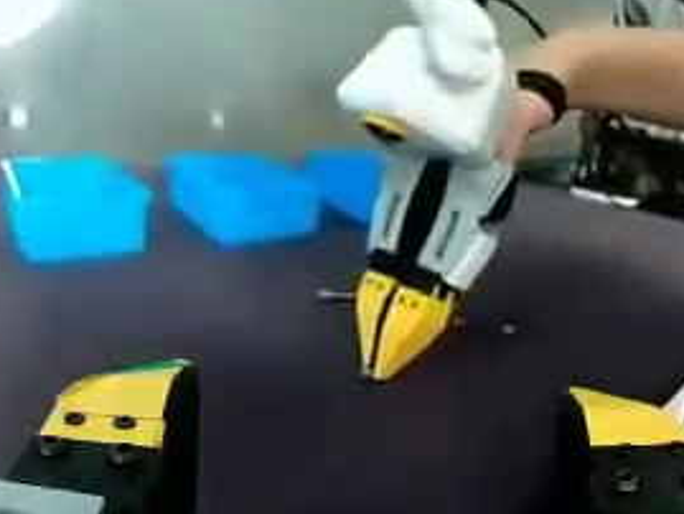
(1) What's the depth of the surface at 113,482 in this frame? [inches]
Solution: around 3 inches
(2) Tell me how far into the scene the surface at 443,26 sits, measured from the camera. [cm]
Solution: around 23 centimetres
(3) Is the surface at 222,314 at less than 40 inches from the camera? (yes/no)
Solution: yes
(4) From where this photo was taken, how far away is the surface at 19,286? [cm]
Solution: around 35 centimetres
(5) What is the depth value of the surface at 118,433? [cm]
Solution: around 9 centimetres
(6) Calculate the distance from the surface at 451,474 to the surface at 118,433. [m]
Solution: around 0.18 metres
